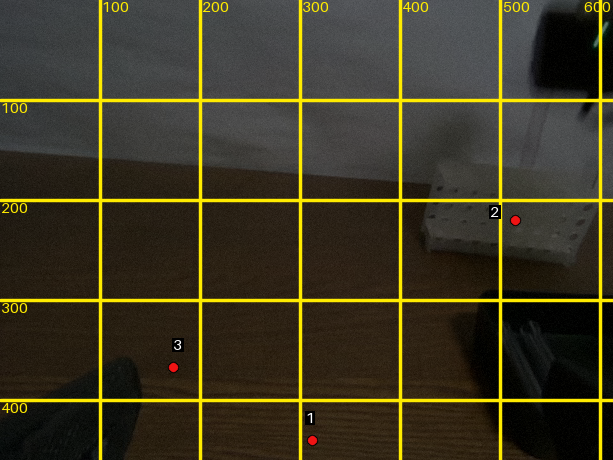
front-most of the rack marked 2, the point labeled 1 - The point labeled 1.
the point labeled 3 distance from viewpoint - 31.0 cm.
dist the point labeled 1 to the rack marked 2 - 34.5 cm.
